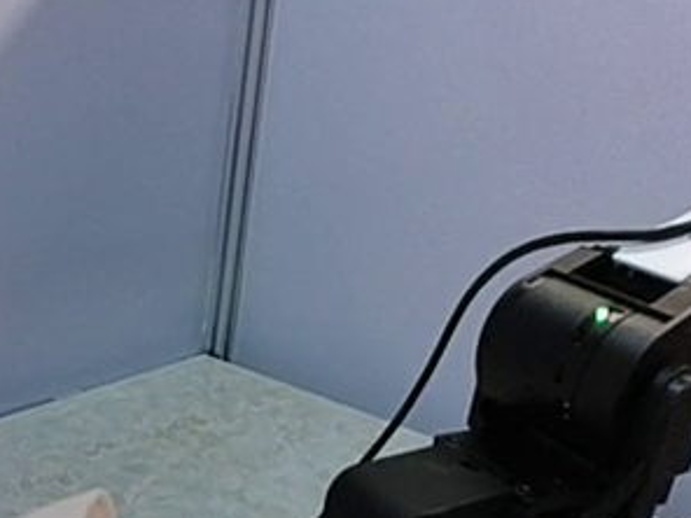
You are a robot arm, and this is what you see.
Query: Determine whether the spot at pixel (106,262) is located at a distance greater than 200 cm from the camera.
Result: Nope.
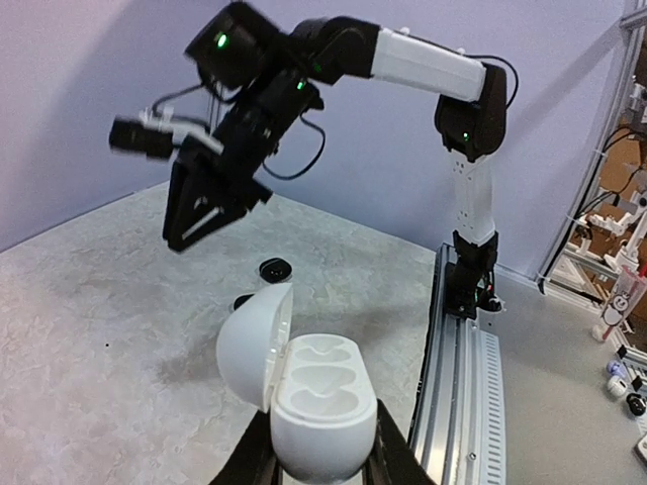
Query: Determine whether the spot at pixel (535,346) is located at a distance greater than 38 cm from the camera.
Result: Yep.
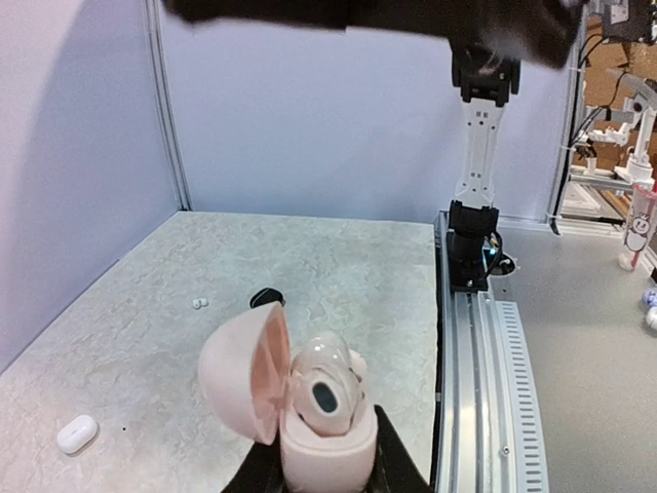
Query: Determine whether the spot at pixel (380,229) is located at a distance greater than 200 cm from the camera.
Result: Nope.
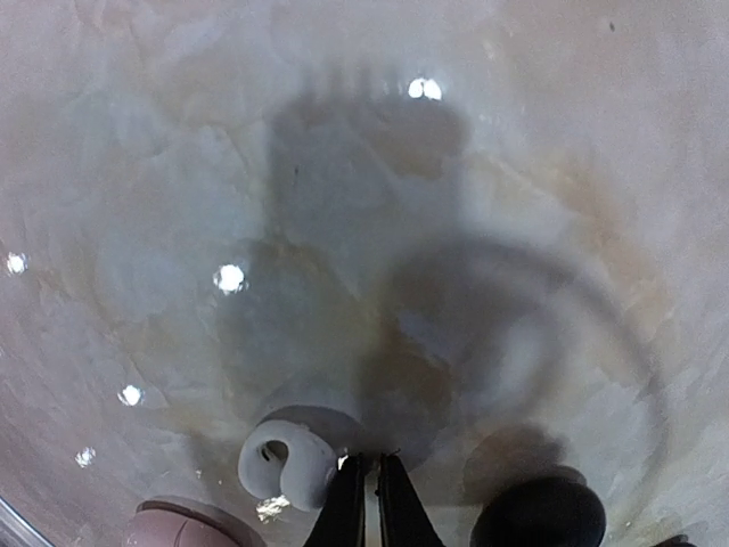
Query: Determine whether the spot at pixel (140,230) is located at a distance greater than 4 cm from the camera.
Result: Yep.
